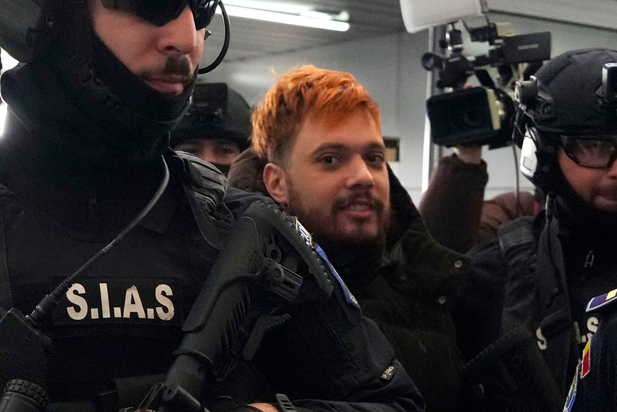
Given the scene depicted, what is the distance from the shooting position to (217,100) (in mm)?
3271

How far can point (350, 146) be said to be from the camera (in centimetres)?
224

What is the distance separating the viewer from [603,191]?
2436 mm

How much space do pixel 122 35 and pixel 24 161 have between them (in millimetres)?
232

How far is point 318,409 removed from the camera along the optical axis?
1.42m

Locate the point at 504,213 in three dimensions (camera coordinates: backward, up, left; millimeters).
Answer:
(-3249, -26, -639)

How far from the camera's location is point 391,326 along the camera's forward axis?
7.60 ft

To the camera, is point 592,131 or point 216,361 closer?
point 216,361

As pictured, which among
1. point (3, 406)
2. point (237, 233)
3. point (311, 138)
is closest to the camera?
point (3, 406)

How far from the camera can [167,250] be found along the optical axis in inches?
56.8

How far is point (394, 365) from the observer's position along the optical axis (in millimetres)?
1564

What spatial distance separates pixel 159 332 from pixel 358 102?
1.03 m

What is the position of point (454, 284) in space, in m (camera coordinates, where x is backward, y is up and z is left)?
(-2.41, -0.19, -0.35)

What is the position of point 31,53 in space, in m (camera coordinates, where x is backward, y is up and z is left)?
(-1.42, 0.22, 0.39)

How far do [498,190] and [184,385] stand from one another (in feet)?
11.4

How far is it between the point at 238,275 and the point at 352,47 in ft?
23.5

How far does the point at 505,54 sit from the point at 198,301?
1.90 metres

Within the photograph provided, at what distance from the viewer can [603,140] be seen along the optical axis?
2438 millimetres

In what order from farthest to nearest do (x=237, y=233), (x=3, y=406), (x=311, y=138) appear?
(x=311, y=138), (x=237, y=233), (x=3, y=406)

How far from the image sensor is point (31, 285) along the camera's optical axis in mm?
1338

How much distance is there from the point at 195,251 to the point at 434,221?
1769 mm

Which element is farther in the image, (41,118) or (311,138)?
(311,138)

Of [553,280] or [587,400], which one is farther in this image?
[553,280]
